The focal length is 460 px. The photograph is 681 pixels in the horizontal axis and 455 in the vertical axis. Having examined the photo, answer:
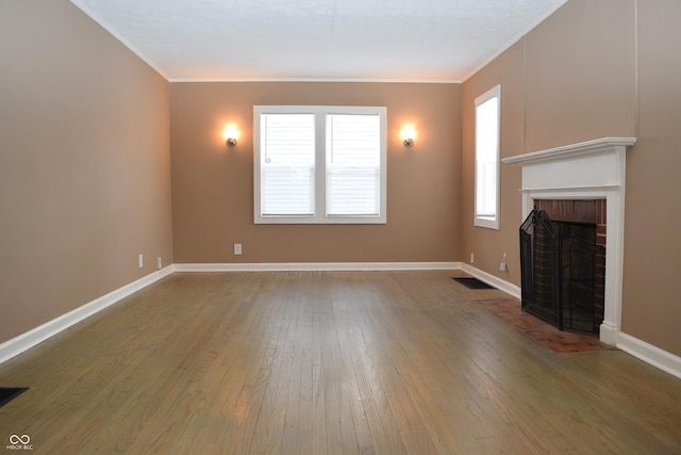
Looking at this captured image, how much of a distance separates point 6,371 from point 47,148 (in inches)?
65.0

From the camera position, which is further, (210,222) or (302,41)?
(210,222)

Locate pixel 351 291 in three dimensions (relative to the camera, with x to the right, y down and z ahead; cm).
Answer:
(13, 72, 523)

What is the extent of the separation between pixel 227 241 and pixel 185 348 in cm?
348

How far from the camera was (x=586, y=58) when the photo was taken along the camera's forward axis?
365 cm

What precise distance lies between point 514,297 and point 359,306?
1684mm

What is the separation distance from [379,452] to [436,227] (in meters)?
5.08

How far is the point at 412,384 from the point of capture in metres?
2.63

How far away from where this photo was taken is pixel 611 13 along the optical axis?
3342 mm

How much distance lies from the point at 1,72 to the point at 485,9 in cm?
386

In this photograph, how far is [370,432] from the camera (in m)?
2.08

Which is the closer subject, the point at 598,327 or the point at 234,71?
the point at 598,327

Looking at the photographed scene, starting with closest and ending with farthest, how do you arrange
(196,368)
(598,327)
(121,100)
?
1. (196,368)
2. (598,327)
3. (121,100)

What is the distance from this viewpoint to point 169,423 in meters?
2.16

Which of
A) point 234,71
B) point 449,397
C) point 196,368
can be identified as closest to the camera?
point 449,397

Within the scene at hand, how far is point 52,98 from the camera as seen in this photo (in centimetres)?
359

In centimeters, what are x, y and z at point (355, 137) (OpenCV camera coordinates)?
(22, -128, 662)

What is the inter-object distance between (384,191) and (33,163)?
437 centimetres

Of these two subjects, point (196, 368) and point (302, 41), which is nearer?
point (196, 368)

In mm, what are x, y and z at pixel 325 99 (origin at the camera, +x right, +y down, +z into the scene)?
(-220, -1818, 6566)

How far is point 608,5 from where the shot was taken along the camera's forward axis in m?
3.38

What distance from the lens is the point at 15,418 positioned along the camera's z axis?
2.20m

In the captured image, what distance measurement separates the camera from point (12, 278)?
310cm
